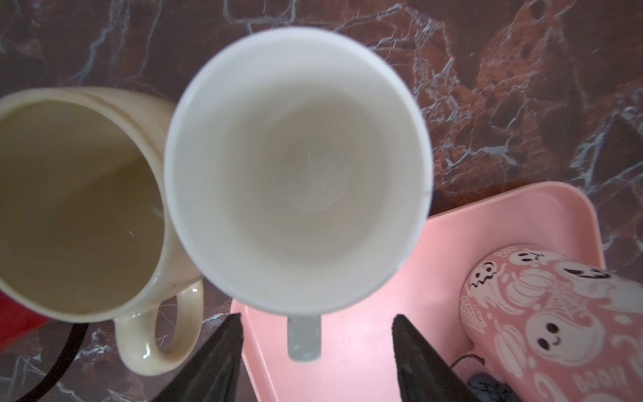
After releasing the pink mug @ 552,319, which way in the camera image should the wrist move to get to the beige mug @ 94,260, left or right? Left.
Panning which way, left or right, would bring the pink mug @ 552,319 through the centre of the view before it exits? Right.
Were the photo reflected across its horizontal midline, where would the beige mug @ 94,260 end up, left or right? Left.
